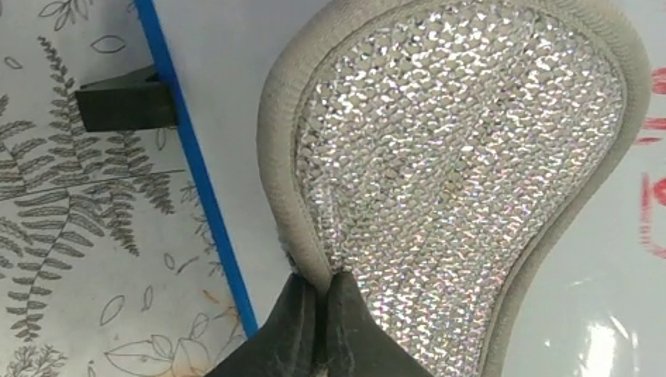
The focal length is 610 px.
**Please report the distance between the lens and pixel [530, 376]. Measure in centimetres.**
It's 20.7 cm away.

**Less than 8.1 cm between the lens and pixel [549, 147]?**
no

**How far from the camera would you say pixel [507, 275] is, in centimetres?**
About 14.5 cm.

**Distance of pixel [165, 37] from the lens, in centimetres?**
Roughly 18.3 cm.

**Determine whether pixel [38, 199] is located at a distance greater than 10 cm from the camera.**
yes

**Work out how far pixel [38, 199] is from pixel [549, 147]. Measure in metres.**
The distance is about 0.157 m.

